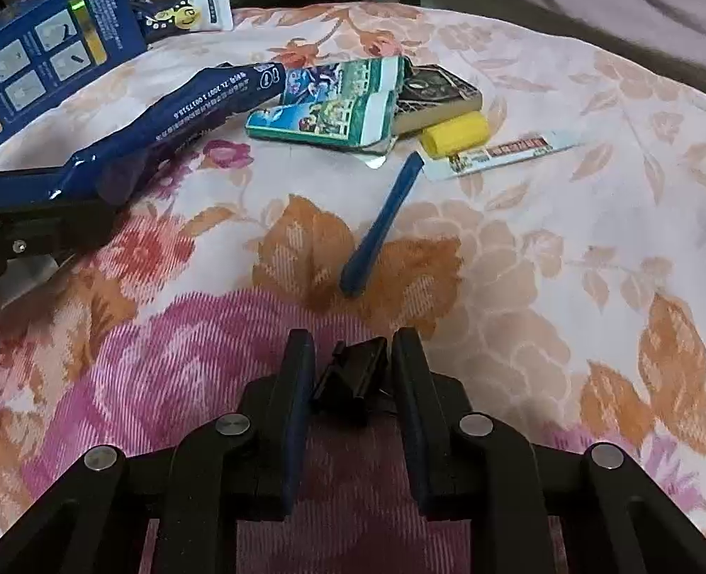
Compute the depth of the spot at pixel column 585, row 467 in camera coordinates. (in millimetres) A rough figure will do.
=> 67
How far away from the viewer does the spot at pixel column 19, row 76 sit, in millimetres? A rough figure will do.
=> 193
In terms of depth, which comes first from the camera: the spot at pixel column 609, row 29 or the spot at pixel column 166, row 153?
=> spot at pixel column 166, row 153
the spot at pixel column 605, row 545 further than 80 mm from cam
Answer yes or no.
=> no
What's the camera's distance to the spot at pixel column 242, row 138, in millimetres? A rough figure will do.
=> 180
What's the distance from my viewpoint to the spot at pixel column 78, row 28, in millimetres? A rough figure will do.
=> 201
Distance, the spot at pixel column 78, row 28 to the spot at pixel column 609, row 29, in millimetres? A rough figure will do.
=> 917
